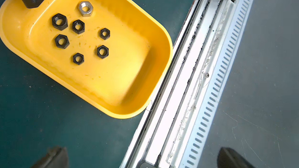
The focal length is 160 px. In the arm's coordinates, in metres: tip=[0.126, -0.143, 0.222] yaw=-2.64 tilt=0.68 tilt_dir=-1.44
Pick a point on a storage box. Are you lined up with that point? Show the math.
Storage box: pixel (121, 78)
Where the gripper would land if it went straight down: (114, 119)
Error right in the picture ≈ 0.019 m
Error up in the picture ≈ 0.061 m
Picture right, in the arm's axes = (cos(yaw), sin(yaw)) = (cos(-2.64), sin(-2.64)) = (-0.877, -0.481)
Picture up, in the arm's axes = (-sin(yaw), cos(yaw)) = (0.481, -0.877)
Move = error right × picture right + error up × picture up = 0.019 × (-0.877, -0.481) + 0.061 × (0.481, -0.877) = (0.013, -0.063) m
New position = tip + move = (0.126, -0.143) + (0.013, -0.063) = (0.139, -0.206) m
Distance to move = √(0.013² + (-0.063)²) = 0.064 m
Lined up (within 0.02 m)? 0.064 ≥ 0.02, so no
